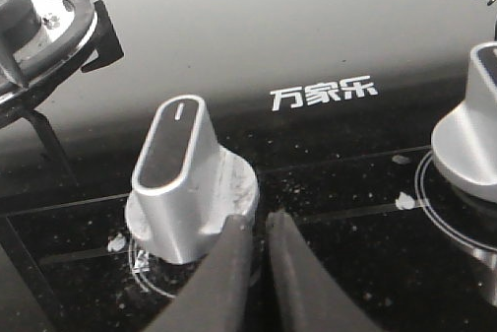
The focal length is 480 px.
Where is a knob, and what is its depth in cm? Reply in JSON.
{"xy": [191, 182], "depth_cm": 13.7}
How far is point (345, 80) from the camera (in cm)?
22.7
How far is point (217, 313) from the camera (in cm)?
6.7
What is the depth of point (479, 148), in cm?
14.7
